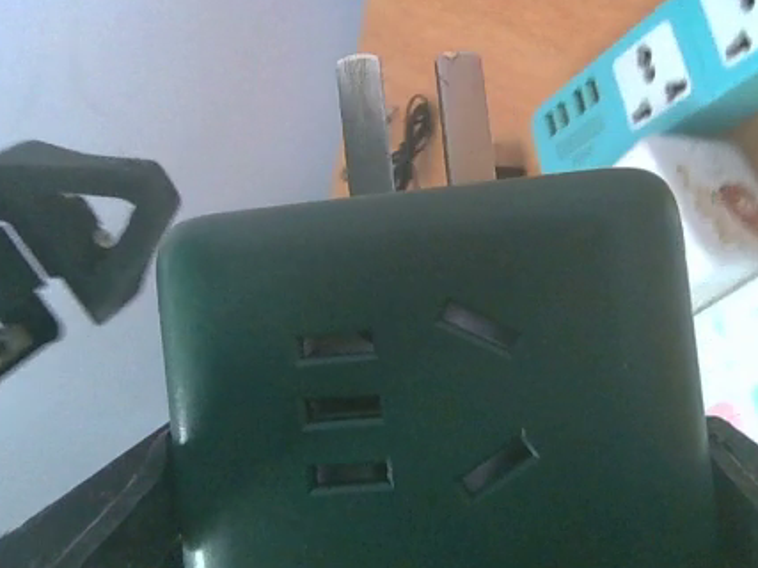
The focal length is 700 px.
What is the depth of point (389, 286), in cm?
6.9
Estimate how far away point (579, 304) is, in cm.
6.8
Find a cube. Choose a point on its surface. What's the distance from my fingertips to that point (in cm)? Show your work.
Where the fingertips would meet: at (455, 450), depth ≈ 9.5 cm
Cube: at (719, 208), depth ≈ 24.6 cm
Ahead = object depth - fingertip depth = 24.6 - 9.5 = 15.1 cm
Right of the fingertips ≈ 9.4 cm
Down from the fingertips ≈ -3.2 cm
Distance = sqrt(ahead^2 + right^2 + down^2) = sqrt(15.1^2 + 9.4^2 + (-3.2)^2) = 18.1 cm
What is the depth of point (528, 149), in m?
0.399
